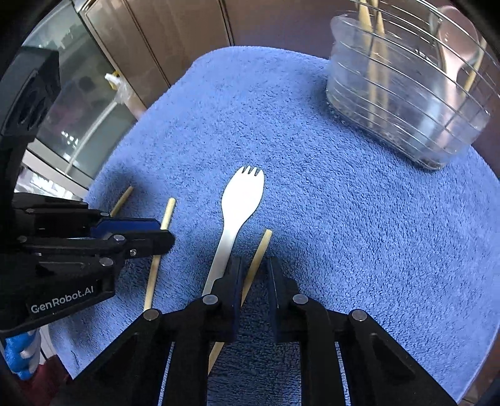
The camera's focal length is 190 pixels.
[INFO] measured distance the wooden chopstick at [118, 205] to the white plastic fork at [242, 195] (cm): 12.1
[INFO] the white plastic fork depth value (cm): 13.5
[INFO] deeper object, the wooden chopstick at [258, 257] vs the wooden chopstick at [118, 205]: wooden chopstick at [118, 205]
